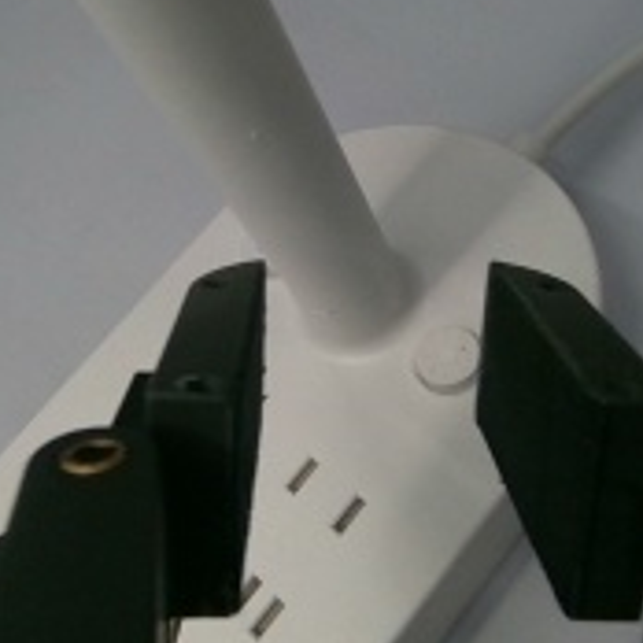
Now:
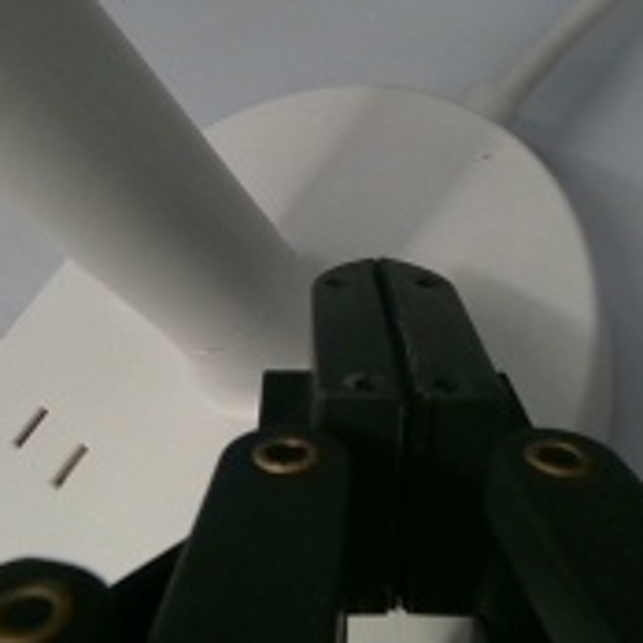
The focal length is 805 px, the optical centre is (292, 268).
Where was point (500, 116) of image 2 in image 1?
[537, 158]
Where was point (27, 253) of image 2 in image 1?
[133, 235]
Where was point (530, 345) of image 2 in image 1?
hidden
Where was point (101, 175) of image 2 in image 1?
[291, 192]
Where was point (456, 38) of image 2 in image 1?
[501, 89]
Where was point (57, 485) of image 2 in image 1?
hidden
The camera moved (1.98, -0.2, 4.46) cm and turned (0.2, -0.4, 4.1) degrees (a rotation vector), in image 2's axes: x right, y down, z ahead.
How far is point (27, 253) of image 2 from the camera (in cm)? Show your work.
Match in image 1: (133, 235)
Lens distortion: small
With the camera's turn undone = (133, 235) rotated by (-0.2, 0.4, -4.1) degrees = (137, 249)
Parallax in x = 137 − 27 = 110 px
Pixels from centre = 137 − 292 = -155 px
Depth = (focal length × move right − pixels from centre × move ahead) ÷ parallax = (805 × 1.98 − (-155) × 4.46) ÷ 110 = (1593.9 − (-691.3)) ÷ 110 = 2285.2 ÷ 110 = 20.8 cm
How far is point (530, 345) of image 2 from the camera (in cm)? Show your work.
Match in image 1: hidden, so can't triangulate
Depth by eye ≈ 11.1 cm
